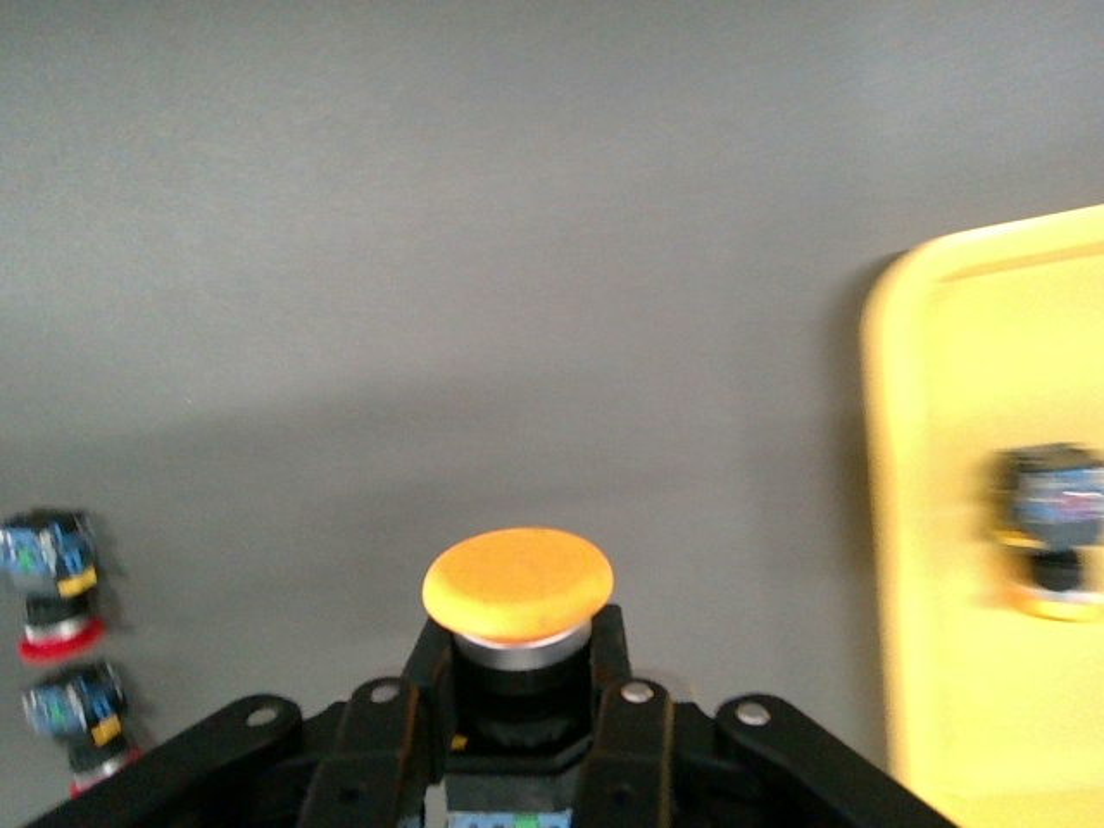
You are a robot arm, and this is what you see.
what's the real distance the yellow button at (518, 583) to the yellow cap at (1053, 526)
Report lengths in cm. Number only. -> 26.5
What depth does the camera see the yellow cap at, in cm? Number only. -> 28.4
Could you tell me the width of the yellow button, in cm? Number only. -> 4.0
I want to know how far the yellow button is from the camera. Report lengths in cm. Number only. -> 13.9
